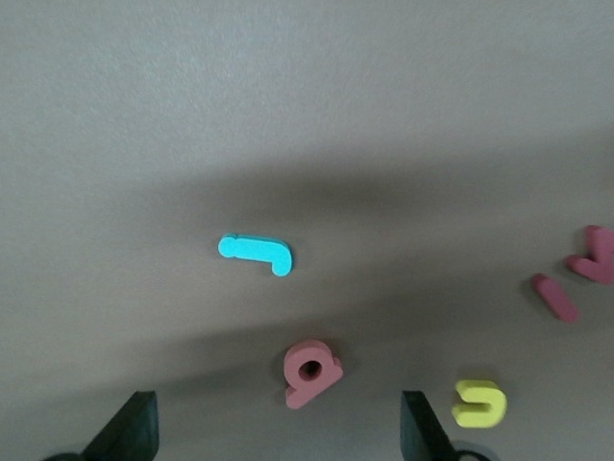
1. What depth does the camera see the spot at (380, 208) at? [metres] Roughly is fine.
0.20m
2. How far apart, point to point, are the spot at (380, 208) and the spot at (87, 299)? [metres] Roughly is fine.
0.14m
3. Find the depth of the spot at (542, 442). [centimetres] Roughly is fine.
23cm
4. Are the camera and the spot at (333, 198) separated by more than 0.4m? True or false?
false
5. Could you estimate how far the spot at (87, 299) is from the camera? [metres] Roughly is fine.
0.20m
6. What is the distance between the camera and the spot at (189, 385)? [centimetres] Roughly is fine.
21cm
